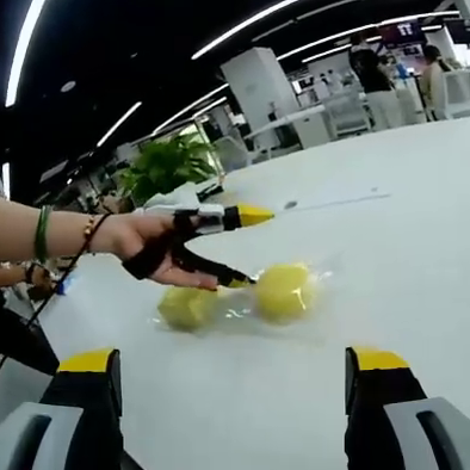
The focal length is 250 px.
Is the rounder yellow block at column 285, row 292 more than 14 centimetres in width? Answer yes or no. no
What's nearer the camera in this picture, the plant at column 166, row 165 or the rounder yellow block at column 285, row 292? the rounder yellow block
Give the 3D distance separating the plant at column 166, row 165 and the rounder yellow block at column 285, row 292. 0.67 metres
